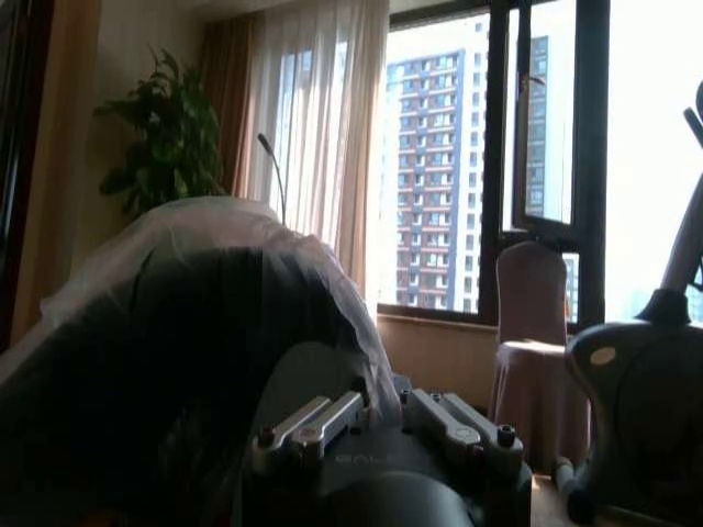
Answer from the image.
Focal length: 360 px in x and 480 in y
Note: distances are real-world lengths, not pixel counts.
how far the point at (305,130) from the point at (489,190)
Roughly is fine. 5 ft
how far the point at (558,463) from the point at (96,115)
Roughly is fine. 10 ft
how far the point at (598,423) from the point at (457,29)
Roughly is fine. 7 ft
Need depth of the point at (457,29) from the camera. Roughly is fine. 9 ft
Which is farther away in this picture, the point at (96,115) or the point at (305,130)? The point at (305,130)
